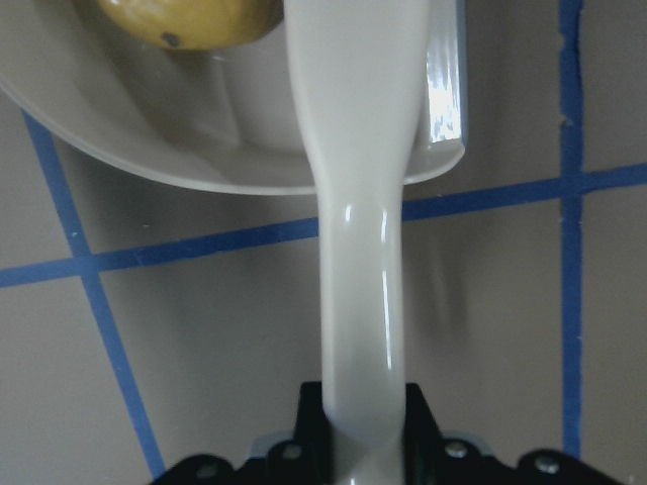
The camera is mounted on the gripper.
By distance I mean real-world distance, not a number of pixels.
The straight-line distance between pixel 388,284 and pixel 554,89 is 13 centimetres.
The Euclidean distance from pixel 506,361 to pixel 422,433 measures 14 centimetres.
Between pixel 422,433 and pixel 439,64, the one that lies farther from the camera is pixel 439,64.
